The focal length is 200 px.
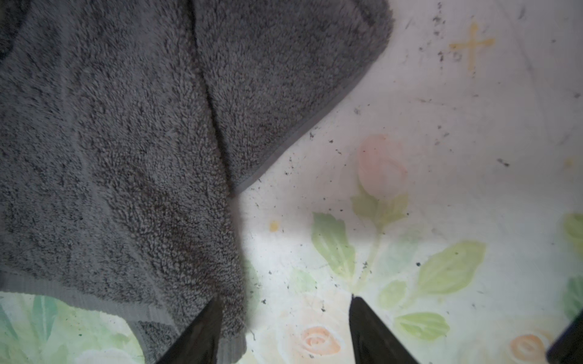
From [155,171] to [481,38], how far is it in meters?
0.224

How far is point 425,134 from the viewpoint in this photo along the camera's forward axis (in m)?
0.140

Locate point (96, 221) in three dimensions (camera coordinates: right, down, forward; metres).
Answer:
(-0.146, 0.020, 0.156)

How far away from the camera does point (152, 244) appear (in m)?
0.129

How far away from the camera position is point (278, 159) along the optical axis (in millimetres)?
151

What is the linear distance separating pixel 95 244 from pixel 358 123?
21.3 cm

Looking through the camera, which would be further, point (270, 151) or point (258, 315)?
point (258, 315)

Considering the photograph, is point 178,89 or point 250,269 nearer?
point 178,89

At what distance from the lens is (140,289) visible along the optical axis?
0.155 metres

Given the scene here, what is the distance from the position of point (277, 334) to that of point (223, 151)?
0.142 metres

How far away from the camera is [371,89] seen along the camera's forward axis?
0.459 feet

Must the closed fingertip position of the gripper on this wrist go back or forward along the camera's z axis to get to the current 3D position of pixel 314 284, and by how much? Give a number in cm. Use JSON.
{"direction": "forward", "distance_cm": 6.5}

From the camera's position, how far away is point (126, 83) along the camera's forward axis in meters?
0.124

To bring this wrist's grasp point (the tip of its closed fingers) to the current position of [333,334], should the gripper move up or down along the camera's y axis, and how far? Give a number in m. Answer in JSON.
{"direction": "down", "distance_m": 0.055}

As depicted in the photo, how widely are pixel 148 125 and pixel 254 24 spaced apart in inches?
3.41

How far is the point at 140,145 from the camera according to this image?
13.1cm

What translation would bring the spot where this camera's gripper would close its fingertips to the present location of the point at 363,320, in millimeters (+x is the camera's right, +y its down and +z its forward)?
(30, -6, -18)

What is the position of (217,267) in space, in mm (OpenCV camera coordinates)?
(-49, 51, 147)

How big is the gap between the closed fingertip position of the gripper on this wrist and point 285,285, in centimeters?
7.0

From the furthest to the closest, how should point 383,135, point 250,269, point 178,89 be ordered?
point 250,269 > point 383,135 > point 178,89

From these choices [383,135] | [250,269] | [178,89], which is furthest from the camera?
[250,269]

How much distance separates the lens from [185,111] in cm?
12.5

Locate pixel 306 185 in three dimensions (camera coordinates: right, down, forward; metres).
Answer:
(0.015, -0.005, 0.152)

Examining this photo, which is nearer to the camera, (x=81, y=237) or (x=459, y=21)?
(x=459, y=21)

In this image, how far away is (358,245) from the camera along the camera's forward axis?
0.153 metres

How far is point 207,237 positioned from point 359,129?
0.129 metres

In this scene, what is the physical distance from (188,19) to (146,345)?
0.234 m
